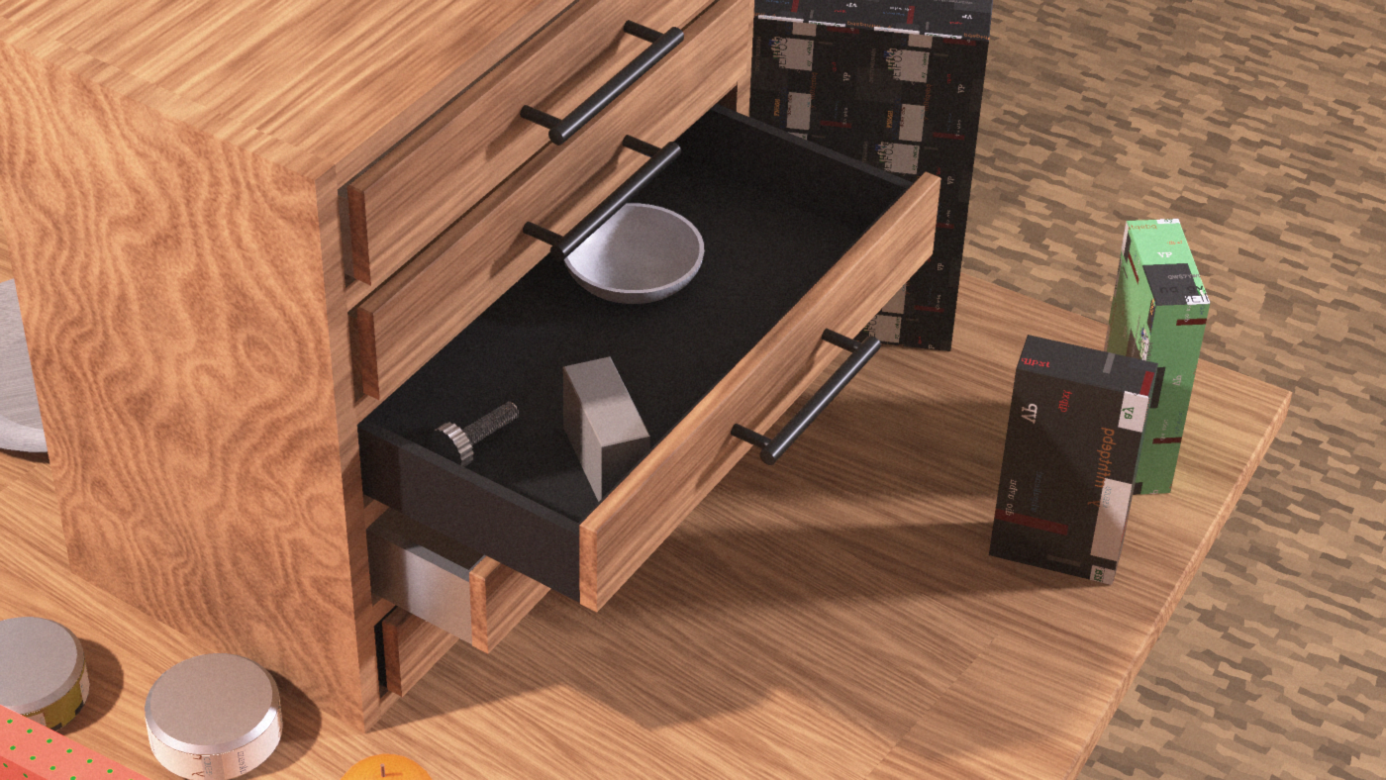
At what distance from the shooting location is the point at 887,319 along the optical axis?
6.425ft

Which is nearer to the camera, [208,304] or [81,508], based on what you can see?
[208,304]

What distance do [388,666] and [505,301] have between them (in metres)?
0.250

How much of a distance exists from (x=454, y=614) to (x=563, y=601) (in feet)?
0.619

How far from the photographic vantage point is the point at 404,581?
160.1 centimetres

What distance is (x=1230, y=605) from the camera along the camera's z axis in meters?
2.866

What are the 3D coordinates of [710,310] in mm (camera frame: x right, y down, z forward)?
(11, -52, 1702)

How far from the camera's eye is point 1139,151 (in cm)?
348.3

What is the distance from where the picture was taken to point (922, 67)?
1802mm

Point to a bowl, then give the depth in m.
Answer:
(638, 255), 1.735 m

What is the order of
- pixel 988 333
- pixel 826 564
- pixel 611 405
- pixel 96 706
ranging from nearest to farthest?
pixel 611 405, pixel 96 706, pixel 826 564, pixel 988 333

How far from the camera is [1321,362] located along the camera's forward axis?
3.173 meters

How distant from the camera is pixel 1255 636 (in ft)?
9.292

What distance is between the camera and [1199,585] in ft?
9.474

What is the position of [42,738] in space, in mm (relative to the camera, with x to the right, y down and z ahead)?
(-253, 136, 1007)

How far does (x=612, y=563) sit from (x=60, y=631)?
42.0 centimetres

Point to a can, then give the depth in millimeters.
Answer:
[214,717], 1639 millimeters

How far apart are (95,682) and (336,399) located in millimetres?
347

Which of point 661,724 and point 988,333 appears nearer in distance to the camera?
point 661,724
